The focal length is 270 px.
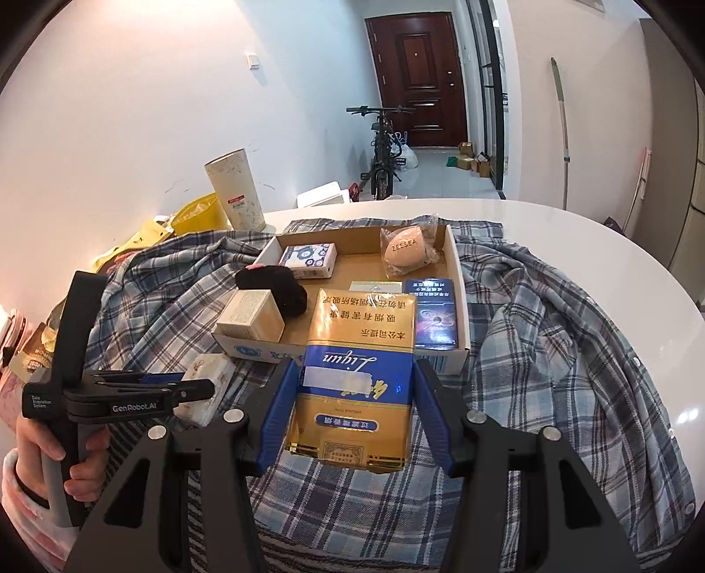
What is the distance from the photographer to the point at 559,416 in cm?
15.2

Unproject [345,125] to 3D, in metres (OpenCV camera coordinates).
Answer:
(-0.051, -1.510, 2.086)

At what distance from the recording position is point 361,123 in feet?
8.060

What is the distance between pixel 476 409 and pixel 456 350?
0.160 feet

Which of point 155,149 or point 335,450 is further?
point 155,149

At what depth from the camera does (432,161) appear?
9.838 feet

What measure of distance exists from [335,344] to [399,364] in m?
0.028

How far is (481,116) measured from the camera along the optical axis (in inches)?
88.03

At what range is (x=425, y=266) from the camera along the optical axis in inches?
12.54

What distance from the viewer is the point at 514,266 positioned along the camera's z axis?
0.884 feet

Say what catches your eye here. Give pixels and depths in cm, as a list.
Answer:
- tall paper cylinder (235, 189): 43.4 cm
- yellow bin (198, 216): 44.5 cm
- patterned box (308, 260): 33.5 cm
- bicycle (383, 149): 217.8 cm
- round white table (573, 229): 34.5 cm
- gold-and-blue cigarette pack (359, 352): 10.8 cm

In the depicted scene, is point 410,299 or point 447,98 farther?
point 447,98

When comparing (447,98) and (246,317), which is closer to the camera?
(246,317)

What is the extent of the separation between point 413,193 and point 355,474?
2.464m

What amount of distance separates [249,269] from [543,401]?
307 mm

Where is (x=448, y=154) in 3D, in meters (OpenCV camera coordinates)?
(1.323, -1.914, 3.173)

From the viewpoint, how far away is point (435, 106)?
120.03 inches

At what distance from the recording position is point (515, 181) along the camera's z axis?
4.174 feet
